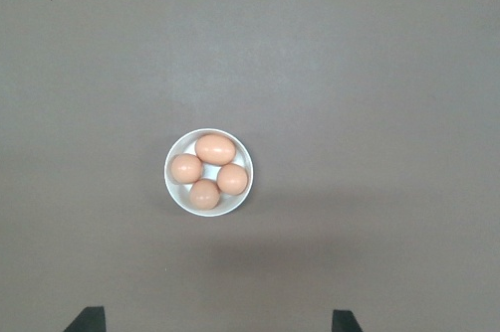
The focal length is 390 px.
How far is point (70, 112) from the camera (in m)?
0.554
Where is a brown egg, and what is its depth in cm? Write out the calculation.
Pixel: (203, 192)
Edge pixels: (189, 194), (219, 194)
Span in the image = 219 − 189 = 30 px
True span ≈ 4.1 cm
Depth = focal length × true span ÷ span in the image = 390 × 4.1 ÷ 30 = 53.3 cm
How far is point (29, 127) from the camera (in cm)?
55.8
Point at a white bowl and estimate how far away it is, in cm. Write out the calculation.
Pixel: (183, 146)
Edge pixels: (164, 172), (252, 172)
Span in the image = 252 − 164 = 88 px
True span ≈ 12.0 cm
Depth = focal length × true span ÷ span in the image = 390 × 12.0 ÷ 88 = 53.2 cm
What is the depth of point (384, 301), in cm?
58.4
